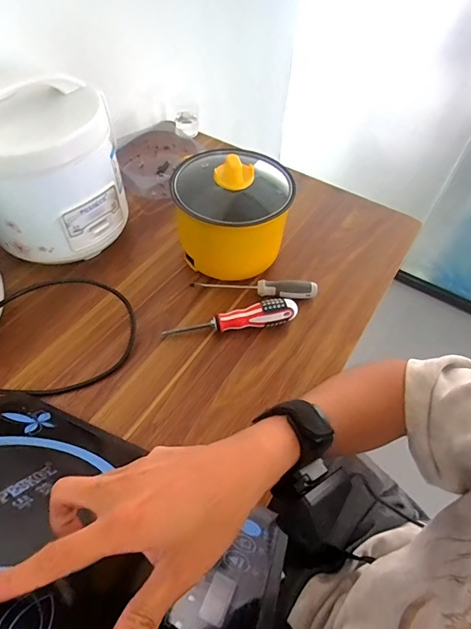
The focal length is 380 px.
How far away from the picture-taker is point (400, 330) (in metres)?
1.563

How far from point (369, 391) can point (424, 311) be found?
1342 millimetres

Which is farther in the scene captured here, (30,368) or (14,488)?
(30,368)

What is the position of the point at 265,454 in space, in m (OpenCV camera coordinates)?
(0.020, 0.090, 0.245)

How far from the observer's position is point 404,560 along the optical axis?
1.300 ft

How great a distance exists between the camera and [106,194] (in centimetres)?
55.2

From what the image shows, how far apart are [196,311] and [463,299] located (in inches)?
55.50

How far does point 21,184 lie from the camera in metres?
0.478

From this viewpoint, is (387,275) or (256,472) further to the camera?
(387,275)

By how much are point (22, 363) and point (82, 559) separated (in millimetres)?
345

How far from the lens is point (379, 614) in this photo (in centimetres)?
34.4

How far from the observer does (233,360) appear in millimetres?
504

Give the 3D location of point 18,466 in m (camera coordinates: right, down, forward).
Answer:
(-0.188, 0.132, 0.332)

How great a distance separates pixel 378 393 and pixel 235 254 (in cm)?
27.2

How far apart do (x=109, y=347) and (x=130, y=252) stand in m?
0.194

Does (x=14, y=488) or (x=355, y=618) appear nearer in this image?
(x=14, y=488)

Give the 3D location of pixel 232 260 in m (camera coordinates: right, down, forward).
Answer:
(-0.004, -0.078, 0.557)

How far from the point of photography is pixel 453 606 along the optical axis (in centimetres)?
26.9

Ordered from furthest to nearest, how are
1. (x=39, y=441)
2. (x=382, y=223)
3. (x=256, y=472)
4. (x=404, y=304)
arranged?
1. (x=404, y=304)
2. (x=382, y=223)
3. (x=39, y=441)
4. (x=256, y=472)

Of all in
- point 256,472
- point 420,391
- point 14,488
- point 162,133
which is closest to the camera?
point 256,472

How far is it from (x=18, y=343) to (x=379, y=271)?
564mm

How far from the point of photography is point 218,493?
23.6 cm

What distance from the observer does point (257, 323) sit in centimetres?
53.0
